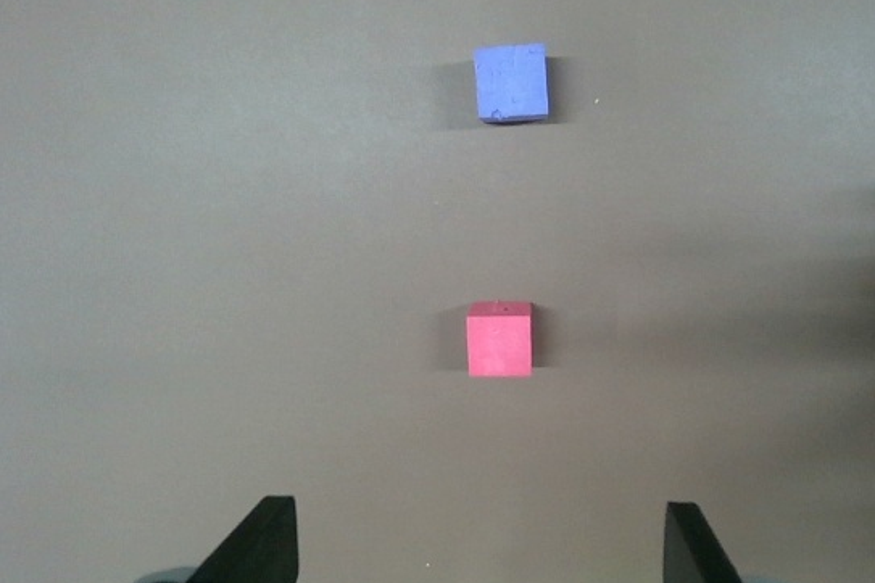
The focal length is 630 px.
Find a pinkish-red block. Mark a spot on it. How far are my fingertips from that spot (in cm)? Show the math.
Where the fingertips would meet: pixel (481, 537), depth ≈ 16.4 cm
Pinkish-red block: pixel (500, 342), depth ≈ 59.1 cm
Ahead = object depth − fingertip depth = 59.1 − 16.4 = 42.7 cm
Right of the fingertips ≈ -0.9 cm
Down from the fingertips ≈ -2.4 cm
Distance = √(ahead² + right² + down²) = √(42.7² + (-0.9)² + (-2.4)²) = 42.8 cm
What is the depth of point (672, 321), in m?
0.641
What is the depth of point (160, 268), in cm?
63.8
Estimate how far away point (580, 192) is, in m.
0.616
